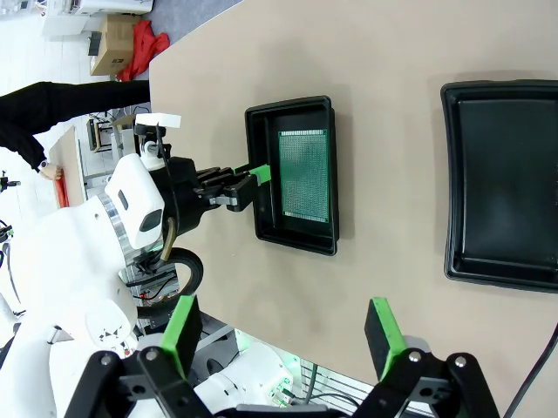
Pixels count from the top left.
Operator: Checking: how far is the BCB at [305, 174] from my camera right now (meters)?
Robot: About 0.407 m from the camera.
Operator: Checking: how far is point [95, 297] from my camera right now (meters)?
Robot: About 0.269 m from the camera.
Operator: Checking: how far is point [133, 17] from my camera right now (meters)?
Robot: About 2.095 m from the camera.
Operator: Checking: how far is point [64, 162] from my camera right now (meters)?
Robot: About 1.463 m from the camera.
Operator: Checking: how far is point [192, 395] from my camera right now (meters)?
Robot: About 0.073 m from the camera.
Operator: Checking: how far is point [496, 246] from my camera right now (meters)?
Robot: About 0.262 m from the camera.
